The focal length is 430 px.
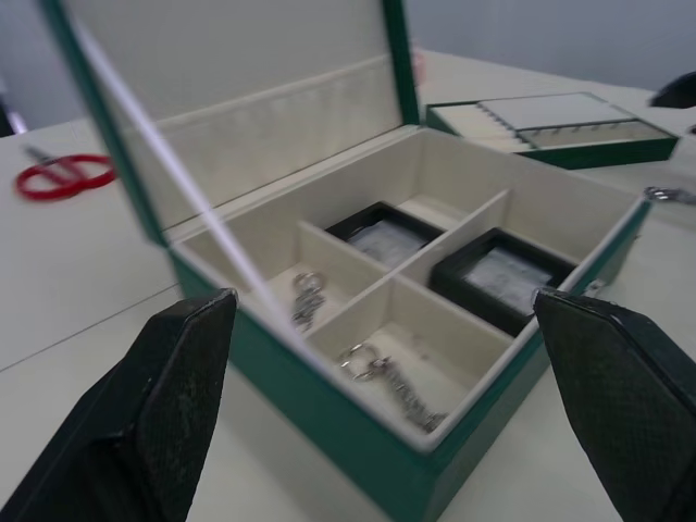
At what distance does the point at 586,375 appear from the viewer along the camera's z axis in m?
0.078

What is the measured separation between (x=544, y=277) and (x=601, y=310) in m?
0.212

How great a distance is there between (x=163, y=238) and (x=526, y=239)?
0.244 metres

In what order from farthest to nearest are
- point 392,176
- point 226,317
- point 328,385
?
1. point 392,176
2. point 328,385
3. point 226,317

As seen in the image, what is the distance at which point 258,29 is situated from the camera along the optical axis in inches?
9.93

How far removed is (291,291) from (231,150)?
0.299 ft

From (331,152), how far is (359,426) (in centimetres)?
20.7

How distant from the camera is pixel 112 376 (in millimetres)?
62

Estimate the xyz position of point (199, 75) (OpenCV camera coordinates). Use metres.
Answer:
(-0.081, -0.101, 0.233)

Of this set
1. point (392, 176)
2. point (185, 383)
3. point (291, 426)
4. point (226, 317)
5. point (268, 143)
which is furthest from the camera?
point (392, 176)

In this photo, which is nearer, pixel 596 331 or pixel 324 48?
pixel 596 331

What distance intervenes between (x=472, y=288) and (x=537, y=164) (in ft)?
0.354

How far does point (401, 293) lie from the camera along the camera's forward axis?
0.229m

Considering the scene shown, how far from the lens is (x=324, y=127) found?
298mm

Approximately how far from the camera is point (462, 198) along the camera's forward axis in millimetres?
338

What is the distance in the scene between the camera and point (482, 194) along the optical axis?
1.069 ft

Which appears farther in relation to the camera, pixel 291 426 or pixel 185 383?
pixel 291 426

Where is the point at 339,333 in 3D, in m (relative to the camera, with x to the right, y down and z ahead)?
(-0.004, 0.035, 0.207)

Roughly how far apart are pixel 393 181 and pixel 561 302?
253 mm

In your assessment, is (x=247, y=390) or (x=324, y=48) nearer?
(x=247, y=390)

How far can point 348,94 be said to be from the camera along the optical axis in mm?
308

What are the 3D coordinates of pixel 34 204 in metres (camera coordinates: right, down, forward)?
(-0.276, -0.049, 0.373)

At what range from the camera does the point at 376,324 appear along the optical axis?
23.0 cm
